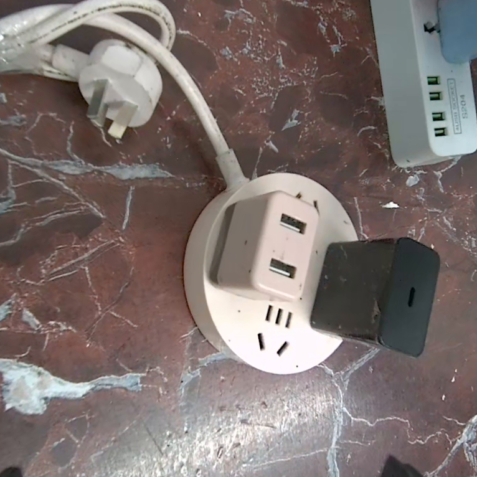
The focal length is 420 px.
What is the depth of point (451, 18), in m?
0.265
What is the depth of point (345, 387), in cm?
27.1
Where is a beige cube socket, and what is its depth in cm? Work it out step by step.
Position in the image: (267, 259)
Edges: (260, 298), (282, 192)
Size in pixels = √((282 − 260)² + (298 − 192)²) = 108 px
Physical size ≈ 4.2 cm
Distance from the camera = focal length × physical size ÷ size in pixels = 420 × 4.2 ÷ 108 = 16.3 cm
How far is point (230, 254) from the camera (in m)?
0.191
